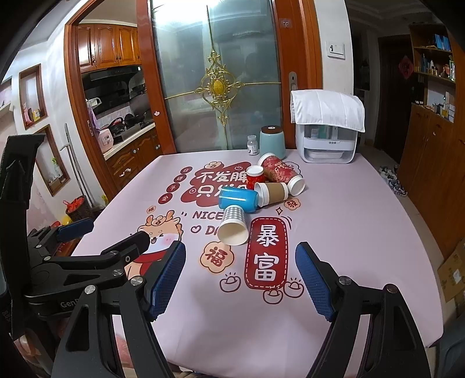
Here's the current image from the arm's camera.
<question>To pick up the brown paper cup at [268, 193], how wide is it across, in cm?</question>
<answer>For the brown paper cup at [268, 193], the width is 5.9 centimetres.</answer>
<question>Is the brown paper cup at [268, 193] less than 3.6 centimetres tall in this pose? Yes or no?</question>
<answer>No</answer>
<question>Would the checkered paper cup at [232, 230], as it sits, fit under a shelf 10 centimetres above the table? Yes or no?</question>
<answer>Yes</answer>
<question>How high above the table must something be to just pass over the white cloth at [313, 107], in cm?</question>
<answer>The top of the white cloth at [313, 107] is 29.1 centimetres above the table.</answer>
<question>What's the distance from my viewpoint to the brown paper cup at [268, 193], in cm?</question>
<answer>From the viewpoint of this photo, the brown paper cup at [268, 193] is 48.7 centimetres away.</answer>
